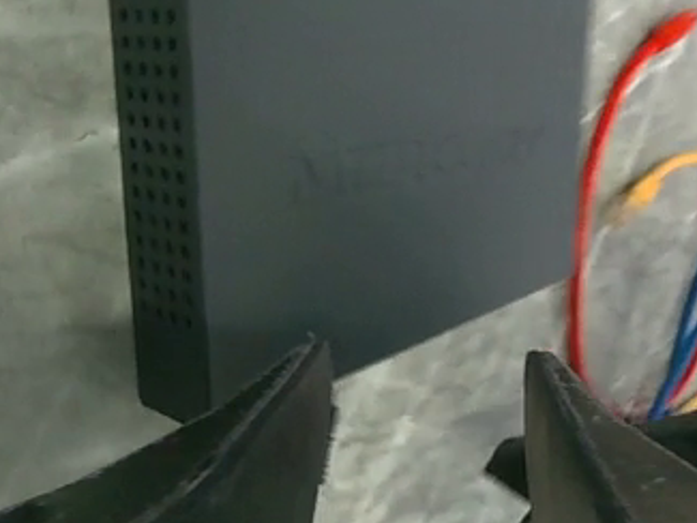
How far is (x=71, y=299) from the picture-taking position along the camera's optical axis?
0.178 m

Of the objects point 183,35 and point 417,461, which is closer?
point 183,35

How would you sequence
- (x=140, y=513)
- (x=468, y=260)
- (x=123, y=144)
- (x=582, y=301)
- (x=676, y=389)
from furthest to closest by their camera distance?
(x=676, y=389) > (x=582, y=301) > (x=468, y=260) > (x=123, y=144) > (x=140, y=513)

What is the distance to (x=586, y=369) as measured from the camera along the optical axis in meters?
0.372

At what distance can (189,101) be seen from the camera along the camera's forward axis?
0.160 m

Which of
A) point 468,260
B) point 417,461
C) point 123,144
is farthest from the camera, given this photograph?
point 417,461

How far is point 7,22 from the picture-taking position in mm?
159

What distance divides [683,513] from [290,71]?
12.7 centimetres

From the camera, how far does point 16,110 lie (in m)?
0.163

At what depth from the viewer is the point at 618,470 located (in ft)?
0.286

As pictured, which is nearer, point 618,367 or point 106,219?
point 106,219

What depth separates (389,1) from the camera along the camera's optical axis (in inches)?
7.69

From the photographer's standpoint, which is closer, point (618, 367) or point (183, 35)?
point (183, 35)

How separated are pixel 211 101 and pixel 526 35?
11.4cm

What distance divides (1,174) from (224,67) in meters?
0.045

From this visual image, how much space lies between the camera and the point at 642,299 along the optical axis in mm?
406

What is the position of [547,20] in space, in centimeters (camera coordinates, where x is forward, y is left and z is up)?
(24.6, -6.0, 7.2)

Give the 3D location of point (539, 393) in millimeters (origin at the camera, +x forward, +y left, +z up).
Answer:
(118, -27, -19)

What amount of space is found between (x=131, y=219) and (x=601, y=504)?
128 mm

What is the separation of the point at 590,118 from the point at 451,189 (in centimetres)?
13.4

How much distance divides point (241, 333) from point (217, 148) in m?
0.039

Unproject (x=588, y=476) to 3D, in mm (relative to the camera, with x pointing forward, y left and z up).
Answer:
(86, -25, -23)

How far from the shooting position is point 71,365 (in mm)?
181
